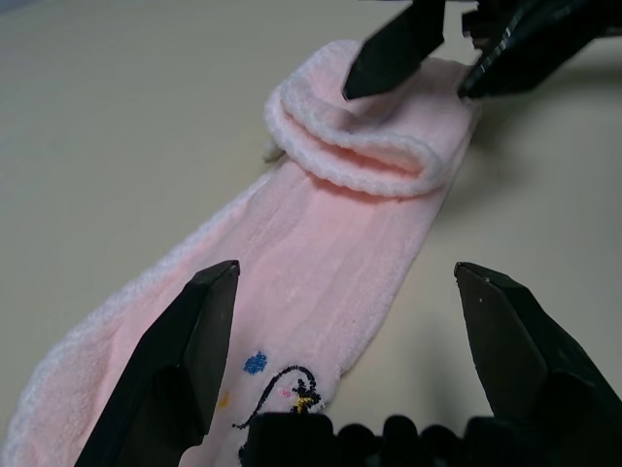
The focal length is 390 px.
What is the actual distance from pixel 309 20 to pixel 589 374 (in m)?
0.501

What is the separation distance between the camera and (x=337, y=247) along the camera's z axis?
0.194m

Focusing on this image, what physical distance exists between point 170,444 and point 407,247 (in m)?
0.143

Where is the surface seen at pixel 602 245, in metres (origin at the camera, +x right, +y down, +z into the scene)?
(0.140, 0.002, 0.180)

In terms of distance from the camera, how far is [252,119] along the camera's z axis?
1.043 feet

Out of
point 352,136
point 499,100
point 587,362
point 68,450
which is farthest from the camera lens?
point 499,100

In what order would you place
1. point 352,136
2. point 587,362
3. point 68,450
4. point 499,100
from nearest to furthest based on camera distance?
point 587,362 < point 68,450 < point 352,136 < point 499,100

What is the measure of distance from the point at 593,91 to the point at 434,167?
0.166 meters

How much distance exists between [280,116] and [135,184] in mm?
127

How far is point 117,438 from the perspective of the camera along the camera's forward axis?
6.2cm

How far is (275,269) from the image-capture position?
0.193m

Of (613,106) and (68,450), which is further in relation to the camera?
(613,106)

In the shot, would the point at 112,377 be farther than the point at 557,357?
Yes

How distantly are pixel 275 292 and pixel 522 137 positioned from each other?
0.188m

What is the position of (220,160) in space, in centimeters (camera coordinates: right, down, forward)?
(-6.6, -6.0, 28.3)

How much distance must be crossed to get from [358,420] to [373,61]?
0.549 ft

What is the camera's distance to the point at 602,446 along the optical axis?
0.209 ft

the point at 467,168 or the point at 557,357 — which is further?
the point at 467,168

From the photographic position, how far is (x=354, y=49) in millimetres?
248

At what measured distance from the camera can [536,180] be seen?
0.215 m

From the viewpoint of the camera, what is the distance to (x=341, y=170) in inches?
8.32

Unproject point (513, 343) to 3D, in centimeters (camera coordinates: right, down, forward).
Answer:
(4.5, 2.3, 8.4)

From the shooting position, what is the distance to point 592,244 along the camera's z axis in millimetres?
181
